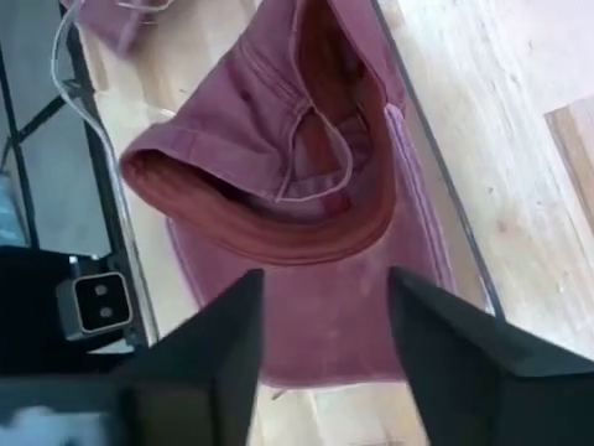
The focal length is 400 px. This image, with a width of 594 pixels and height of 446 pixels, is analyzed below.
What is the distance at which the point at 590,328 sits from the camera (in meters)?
0.189

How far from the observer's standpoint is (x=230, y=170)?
236 millimetres

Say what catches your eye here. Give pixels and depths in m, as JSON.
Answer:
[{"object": "hat", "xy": [285, 161], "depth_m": 0.248}]

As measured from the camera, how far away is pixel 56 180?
1.896 meters

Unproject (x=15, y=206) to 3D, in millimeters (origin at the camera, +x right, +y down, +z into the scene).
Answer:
(-1461, -87, 2065)

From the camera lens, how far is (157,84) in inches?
13.04

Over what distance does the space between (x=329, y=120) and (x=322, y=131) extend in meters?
0.017

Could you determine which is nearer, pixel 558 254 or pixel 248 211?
pixel 558 254

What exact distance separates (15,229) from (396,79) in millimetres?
2347

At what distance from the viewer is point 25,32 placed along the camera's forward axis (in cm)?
202.0

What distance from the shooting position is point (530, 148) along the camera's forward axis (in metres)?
0.200

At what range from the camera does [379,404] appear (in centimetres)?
24.0

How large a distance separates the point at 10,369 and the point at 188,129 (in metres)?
0.639

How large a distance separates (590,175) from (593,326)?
0.232ft

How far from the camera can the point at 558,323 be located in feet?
0.639

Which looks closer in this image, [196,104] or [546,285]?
[546,285]

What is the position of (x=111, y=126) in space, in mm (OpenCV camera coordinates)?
(-167, -87, 362)

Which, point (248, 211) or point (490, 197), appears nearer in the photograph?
point (490, 197)
